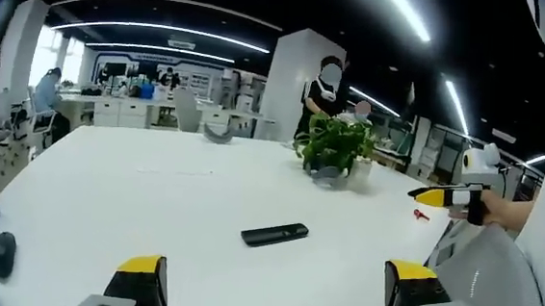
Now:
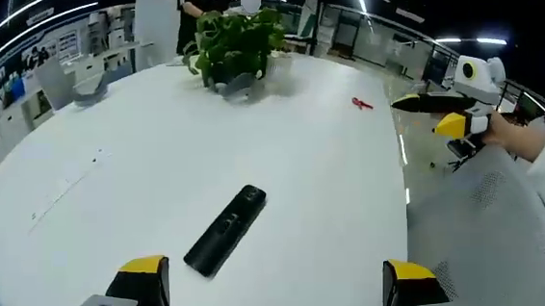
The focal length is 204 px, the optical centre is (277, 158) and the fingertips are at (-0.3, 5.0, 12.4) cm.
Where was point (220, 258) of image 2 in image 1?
[264, 242]
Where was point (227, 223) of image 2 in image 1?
[277, 232]
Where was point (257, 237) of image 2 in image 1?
[292, 247]
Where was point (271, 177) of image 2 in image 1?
[319, 226]
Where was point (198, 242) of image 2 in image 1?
[255, 230]
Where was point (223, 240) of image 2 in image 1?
[270, 237]
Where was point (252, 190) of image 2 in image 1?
[302, 227]
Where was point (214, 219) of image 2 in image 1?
[271, 227]
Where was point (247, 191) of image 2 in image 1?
[298, 226]
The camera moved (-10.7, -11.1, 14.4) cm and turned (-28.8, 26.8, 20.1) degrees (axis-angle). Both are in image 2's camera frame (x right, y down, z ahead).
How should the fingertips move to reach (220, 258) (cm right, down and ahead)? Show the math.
In image 1: (264, 242)
Lens distortion: noticeable, but triangulation still works here
Corrected for the turn = (264, 242) rotated by (28.8, -26.8, -20.1) degrees = (177, 156)
Shift in y = 156 - 258 = -102 px
Pixels from centre = 156 - 158 = -2 px
Depth = (focal length * move down - pixels from centre * move ahead) / shift = (204 * (-11.1) - (-2) * 14.4) / (-102) = (-2264.4 - (-28.8)) / (-102) = -2235.6 / (-102) = 21.9 cm
Right of the camera: about -6.9 cm
Down from the camera: about 12.2 cm
Offset = (right, down, depth) - fingertips = (-6.9, 12.2, 21.9) - (-0.3, 5.0, 12.4) = (-6.6, 7.2, 9.5) cm
Between the fingers? no
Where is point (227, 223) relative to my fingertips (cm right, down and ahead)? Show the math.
In image 1: (277, 232)
Lens distortion: small
Corrected for the turn = (277, 232) rotated by (28.8, -26.8, -20.1) degrees = (186, 142)
Shift in y = 142 - 223 = -81 px
Pixels from centre = 142 - 158 = -16 px
Depth = (focal length * move down - pixels from centre * move ahead) / shift = (204 * (-11.1) - (-16) * 14.4) / (-81) = (-2264.4 - (-230.4)) / (-81) = -2034 / (-81) = 25.1 cm
Right of the camera: about -6.6 cm
Down from the camera: about 8.6 cm
Offset = (right, down, depth) - fingertips = (-6.6, 8.6, 25.1) - (-0.3, 5.0, 12.4) = (-6.3, 3.6, 12.7) cm
Between the fingers? no
